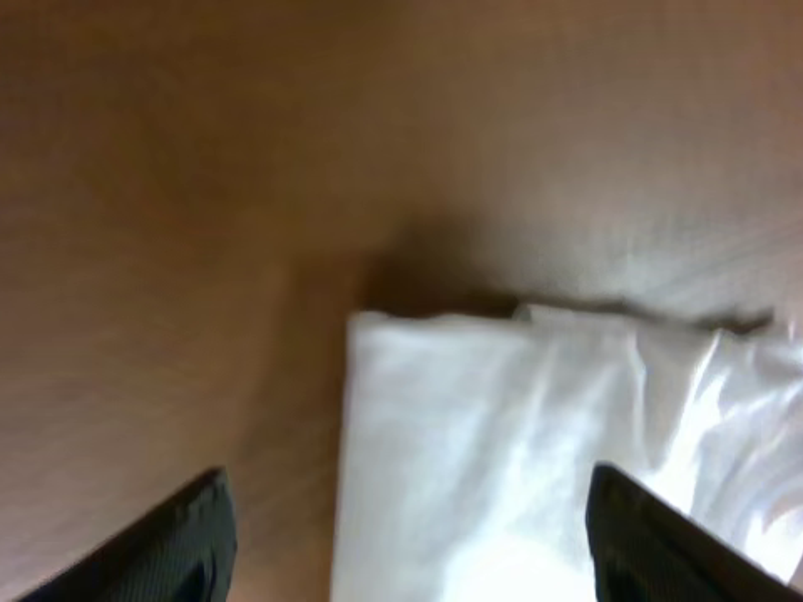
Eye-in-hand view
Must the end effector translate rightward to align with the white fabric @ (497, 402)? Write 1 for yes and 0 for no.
1
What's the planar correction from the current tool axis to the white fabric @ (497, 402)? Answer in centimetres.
right: 3.3 centimetres / down: 5.7 centimetres
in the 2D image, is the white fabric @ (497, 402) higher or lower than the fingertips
higher
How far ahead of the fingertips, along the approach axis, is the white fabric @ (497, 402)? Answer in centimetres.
around 10.4 centimetres
